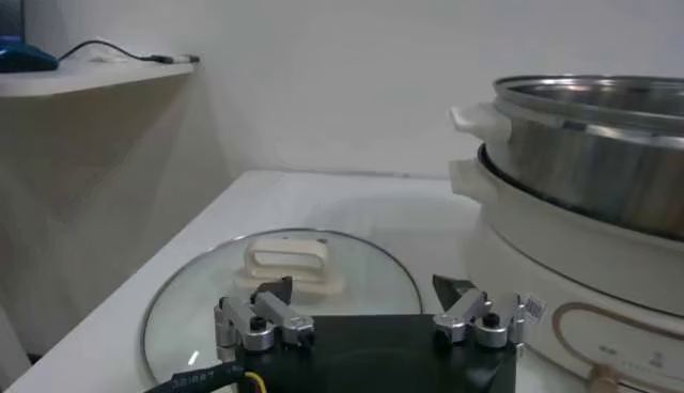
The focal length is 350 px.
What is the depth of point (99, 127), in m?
0.78
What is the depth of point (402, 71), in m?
0.64
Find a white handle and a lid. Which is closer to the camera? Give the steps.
White handle: pixel (478, 121), depth ~ 30.8 cm
Lid: pixel (353, 280), depth ~ 41.4 cm
Depths: 30.8 < 41.4
Answer: white handle
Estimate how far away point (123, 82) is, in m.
0.53
